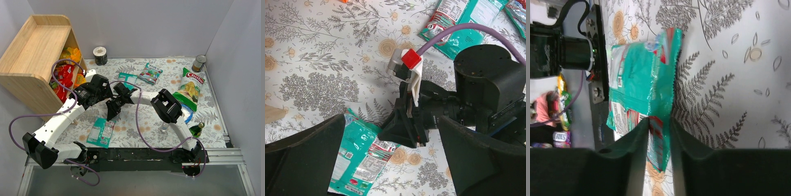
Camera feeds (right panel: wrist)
Operator: How far are point (x=674, y=101) and the bag at pixel (x=642, y=77) from each other?
Robot: 41 millimeters
Operator: Let me know the depth of the bag at pixel (x=642, y=77).
Robot: 155 millimeters
Operator: Which is the more distant of point (x=607, y=81) and point (x=742, y=127)?
Robot: point (x=607, y=81)
Operator: Say whether point (x=617, y=59) sits closer to the lens than point (x=571, y=117) does.
Robot: yes
Operator: Compute the depth of point (x=763, y=145) in camera coordinates.
Robot: 103 millimeters
Operator: quick q: point (x=678, y=149) under 40 millimeters from the cam?
Robot: no
Operator: Depth reading at point (x=674, y=101)?
Robot: 166 millimeters
